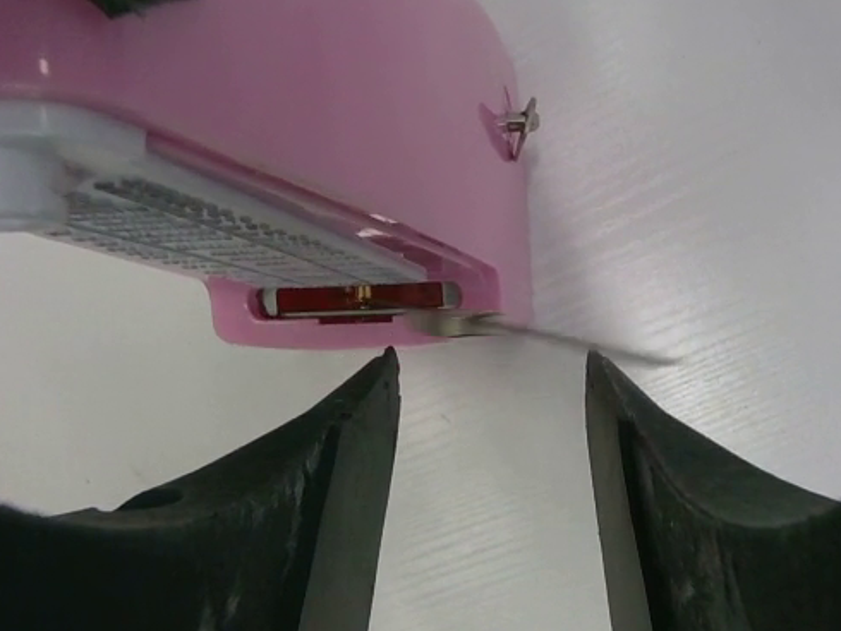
My fingers vs the pink metronome at x=294, y=131: how far apart, left to right?
Answer:
Left 2 centimeters
